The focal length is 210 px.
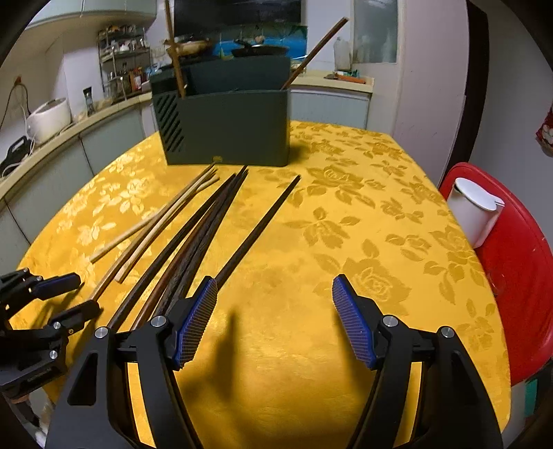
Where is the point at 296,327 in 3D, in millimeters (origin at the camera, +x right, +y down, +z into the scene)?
(15, 69, 133)

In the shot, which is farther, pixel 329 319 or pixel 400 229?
pixel 400 229

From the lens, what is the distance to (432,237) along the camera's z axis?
194 millimetres

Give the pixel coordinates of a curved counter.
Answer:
(62, 142)

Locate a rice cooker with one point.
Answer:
[48, 119]

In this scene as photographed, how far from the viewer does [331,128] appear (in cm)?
46.3

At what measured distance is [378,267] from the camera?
0.17 meters

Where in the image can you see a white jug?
(475,211)

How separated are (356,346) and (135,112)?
128.4 cm

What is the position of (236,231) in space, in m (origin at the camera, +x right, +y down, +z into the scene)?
(-0.036, 0.004, 0.203)

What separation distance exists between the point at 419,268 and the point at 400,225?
60mm

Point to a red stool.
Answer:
(518, 263)

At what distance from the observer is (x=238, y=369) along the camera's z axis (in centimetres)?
11.1

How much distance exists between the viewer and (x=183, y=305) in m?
0.09

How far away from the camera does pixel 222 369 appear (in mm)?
110

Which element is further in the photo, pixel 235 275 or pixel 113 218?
pixel 113 218

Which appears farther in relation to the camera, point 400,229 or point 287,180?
point 287,180

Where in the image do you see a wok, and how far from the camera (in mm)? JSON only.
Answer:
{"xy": [259, 51], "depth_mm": 787}

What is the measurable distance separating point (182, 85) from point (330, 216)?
265 millimetres

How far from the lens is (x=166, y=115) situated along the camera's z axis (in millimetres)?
261

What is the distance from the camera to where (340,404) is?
9.1 cm

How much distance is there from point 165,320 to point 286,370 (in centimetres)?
8.3
